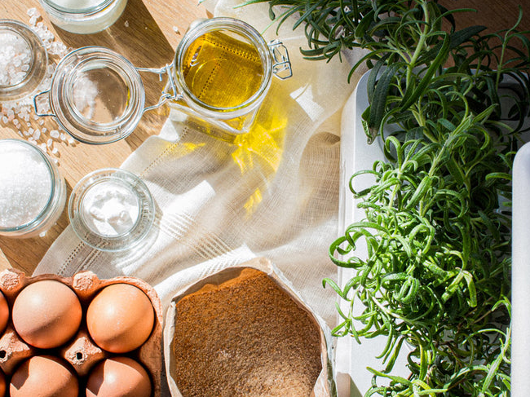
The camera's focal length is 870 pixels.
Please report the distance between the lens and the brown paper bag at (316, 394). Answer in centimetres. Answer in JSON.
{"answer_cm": 56.5}

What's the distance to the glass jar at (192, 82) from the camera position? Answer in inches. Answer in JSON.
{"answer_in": 22.8}

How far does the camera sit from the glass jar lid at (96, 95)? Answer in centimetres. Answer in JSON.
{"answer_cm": 58.9}

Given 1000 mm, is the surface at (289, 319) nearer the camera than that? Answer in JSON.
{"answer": true}

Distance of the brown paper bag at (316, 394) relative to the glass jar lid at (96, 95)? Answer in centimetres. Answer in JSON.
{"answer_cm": 24.7}

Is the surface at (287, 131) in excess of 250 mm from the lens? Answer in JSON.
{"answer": true}

